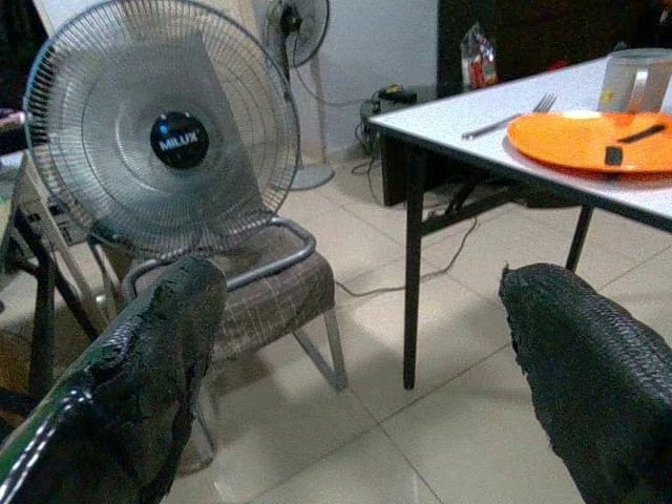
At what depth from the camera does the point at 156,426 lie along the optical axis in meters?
0.066

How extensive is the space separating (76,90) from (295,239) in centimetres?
48.9

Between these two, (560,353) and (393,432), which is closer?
(560,353)

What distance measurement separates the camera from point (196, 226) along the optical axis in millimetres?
812

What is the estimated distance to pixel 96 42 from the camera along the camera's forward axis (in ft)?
2.157

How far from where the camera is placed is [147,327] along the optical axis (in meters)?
0.068

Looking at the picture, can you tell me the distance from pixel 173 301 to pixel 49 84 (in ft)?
2.487

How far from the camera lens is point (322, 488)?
2.884ft

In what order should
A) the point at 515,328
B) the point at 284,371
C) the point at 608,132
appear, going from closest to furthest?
the point at 515,328 → the point at 608,132 → the point at 284,371

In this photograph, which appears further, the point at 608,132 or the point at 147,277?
the point at 147,277

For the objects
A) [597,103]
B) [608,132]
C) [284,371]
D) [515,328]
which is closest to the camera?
[515,328]

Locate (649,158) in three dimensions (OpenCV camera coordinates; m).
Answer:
(0.361, -0.104, 0.486)

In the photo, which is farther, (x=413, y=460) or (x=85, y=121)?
(x=413, y=460)

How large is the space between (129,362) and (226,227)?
81.0 cm

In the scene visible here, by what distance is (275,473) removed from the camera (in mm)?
917

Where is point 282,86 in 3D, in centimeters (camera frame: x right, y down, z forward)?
(-9.7, -30.0, 79.0)

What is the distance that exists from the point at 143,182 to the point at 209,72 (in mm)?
219

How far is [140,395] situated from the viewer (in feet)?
0.206

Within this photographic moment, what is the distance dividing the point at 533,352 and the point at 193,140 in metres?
0.719

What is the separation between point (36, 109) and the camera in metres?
0.658

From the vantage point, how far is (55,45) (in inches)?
25.54

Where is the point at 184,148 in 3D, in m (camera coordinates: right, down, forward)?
(-0.254, -0.167, 0.715)

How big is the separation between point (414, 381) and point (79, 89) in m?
0.923
